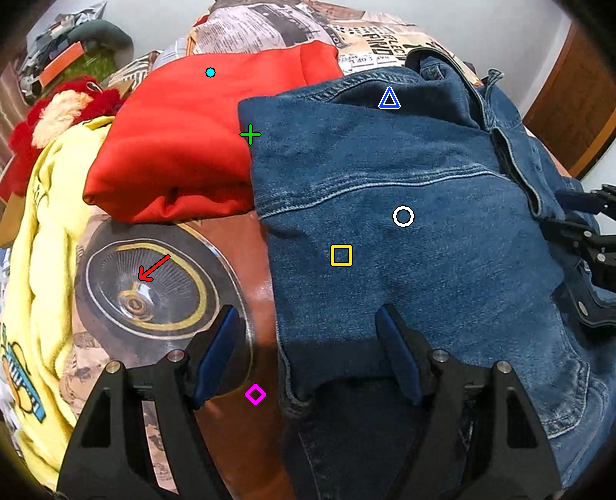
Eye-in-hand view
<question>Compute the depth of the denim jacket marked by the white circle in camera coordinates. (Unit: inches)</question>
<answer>4.7 inches.</answer>
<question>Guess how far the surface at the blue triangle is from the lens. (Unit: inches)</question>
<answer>6.0 inches.</answer>
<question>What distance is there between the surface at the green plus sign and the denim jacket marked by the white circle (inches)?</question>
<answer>4.3 inches.</answer>
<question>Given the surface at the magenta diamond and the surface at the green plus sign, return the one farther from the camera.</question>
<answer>The surface at the green plus sign.</answer>
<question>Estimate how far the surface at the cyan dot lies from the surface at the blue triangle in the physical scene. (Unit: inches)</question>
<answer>6.8 inches.</answer>
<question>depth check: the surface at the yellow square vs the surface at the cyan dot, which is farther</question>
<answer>The surface at the cyan dot.</answer>
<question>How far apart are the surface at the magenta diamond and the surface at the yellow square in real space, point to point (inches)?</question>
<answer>3.7 inches.</answer>
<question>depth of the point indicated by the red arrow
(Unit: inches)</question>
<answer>4.8 inches.</answer>
